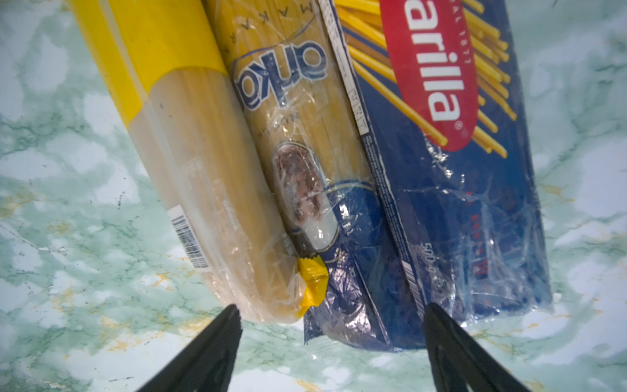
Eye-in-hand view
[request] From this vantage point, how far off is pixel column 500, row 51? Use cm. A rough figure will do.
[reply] 9 centimetres
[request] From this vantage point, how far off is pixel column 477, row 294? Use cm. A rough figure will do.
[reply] 11 centimetres
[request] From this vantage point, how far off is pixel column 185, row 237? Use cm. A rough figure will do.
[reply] 12 centimetres
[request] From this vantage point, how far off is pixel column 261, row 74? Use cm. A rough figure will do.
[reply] 10 centimetres
